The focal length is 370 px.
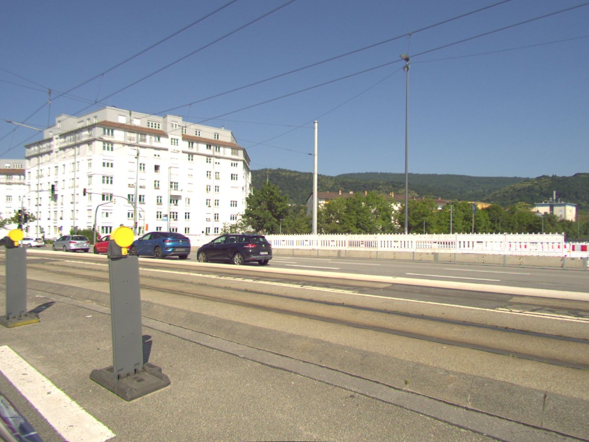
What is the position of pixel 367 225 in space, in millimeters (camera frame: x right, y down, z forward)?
(13743, 916, 69493)

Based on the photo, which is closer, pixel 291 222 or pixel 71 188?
pixel 291 222

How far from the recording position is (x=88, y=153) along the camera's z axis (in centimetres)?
6334

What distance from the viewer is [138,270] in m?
13.2

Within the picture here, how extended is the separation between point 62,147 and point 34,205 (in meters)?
15.9

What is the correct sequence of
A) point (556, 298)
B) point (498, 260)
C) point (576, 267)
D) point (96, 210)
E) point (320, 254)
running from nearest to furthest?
point (556, 298) < point (576, 267) < point (498, 260) < point (320, 254) < point (96, 210)

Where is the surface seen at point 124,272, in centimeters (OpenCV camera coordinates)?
(-569, 168, 1227)

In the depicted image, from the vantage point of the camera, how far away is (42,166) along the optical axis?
7420 centimetres

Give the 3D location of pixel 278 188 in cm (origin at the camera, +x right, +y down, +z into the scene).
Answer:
(-290, -555, 6427)

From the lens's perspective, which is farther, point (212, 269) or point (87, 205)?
point (87, 205)

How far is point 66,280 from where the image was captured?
10.3m

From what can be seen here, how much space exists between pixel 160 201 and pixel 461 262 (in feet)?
207

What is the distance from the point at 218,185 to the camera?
7614cm

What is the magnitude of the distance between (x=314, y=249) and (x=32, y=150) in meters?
79.9

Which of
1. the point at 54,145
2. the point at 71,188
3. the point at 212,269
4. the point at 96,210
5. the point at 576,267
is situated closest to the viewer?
the point at 212,269

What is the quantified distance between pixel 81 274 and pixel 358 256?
577 inches

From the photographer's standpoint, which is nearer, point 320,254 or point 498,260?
point 498,260

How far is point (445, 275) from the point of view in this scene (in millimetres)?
13028

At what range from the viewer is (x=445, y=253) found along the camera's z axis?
732 inches

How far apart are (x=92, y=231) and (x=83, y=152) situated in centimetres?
1583

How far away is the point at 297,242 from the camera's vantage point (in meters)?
25.2

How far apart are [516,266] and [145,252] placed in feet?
63.0

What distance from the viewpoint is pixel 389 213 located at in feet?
253
